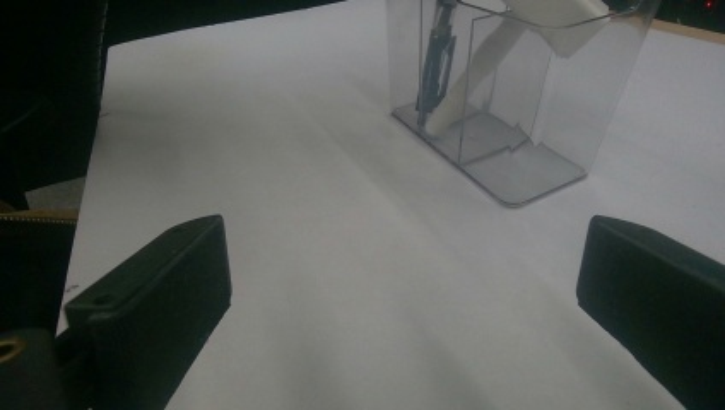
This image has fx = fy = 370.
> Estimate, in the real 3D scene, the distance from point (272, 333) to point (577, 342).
About 11.2 centimeters apart.
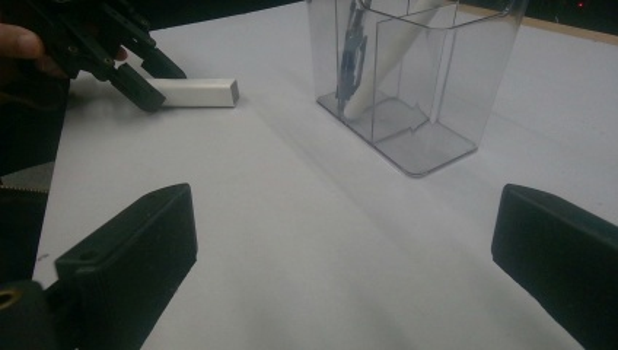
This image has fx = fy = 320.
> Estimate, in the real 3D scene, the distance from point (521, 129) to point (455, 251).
About 13.0 centimeters apart.
